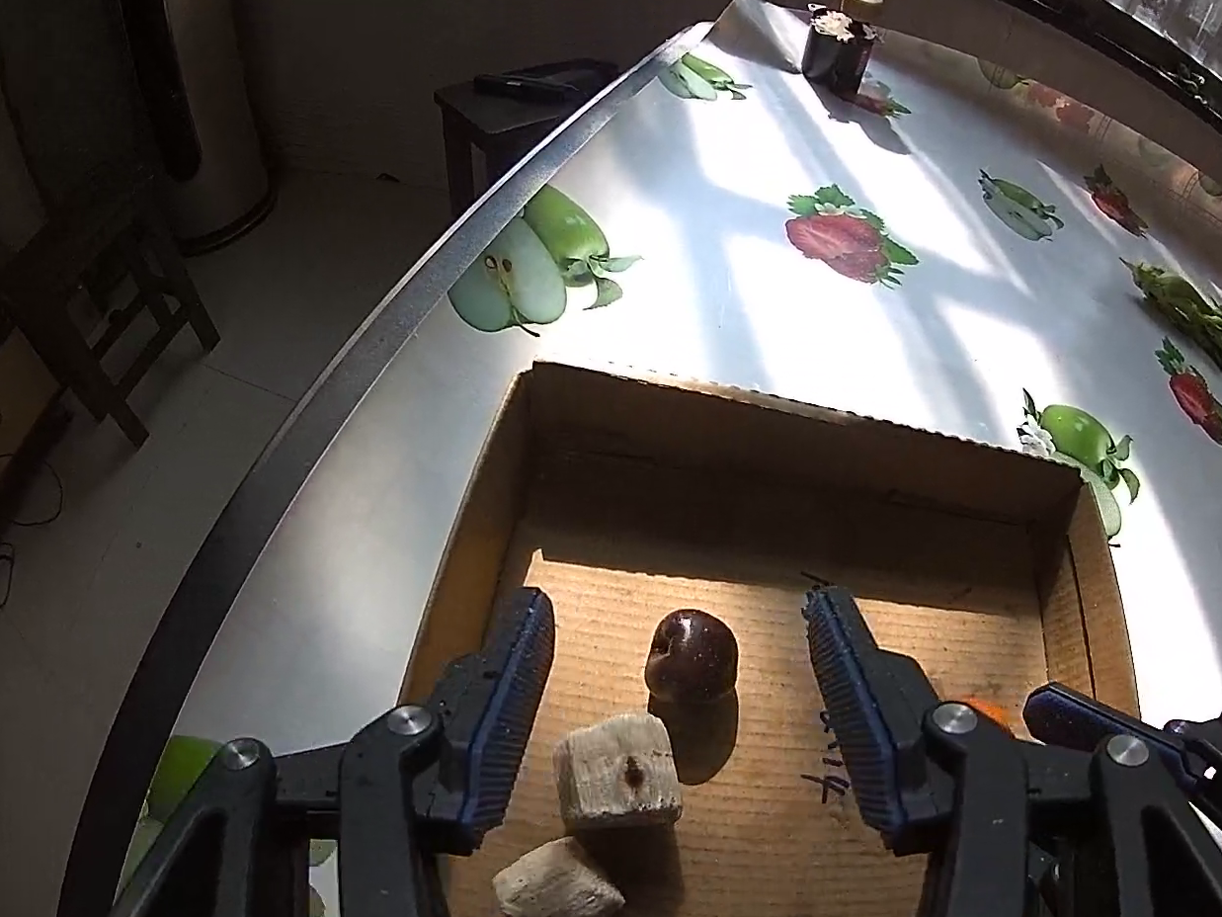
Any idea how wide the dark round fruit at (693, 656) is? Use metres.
It measures about 0.023 m.
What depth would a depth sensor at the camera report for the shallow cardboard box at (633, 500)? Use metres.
Close to 0.195 m.
